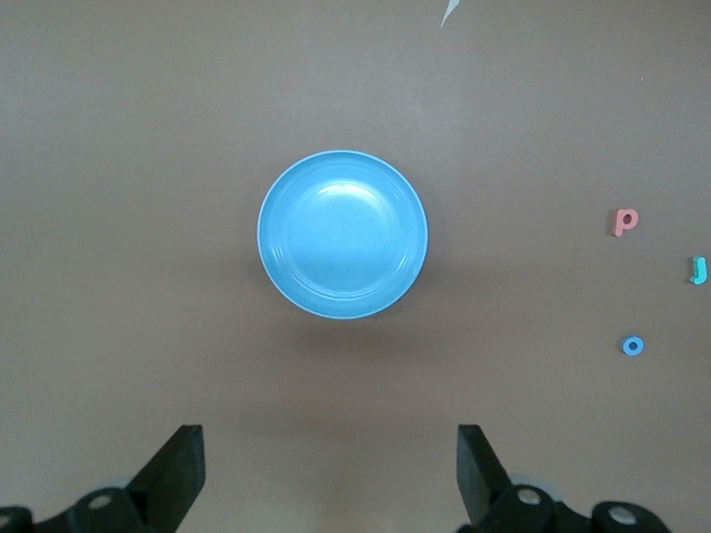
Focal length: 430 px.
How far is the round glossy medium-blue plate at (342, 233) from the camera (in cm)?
49.8
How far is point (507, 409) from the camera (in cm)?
56.4
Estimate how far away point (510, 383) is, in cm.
55.6
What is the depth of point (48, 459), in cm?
59.7
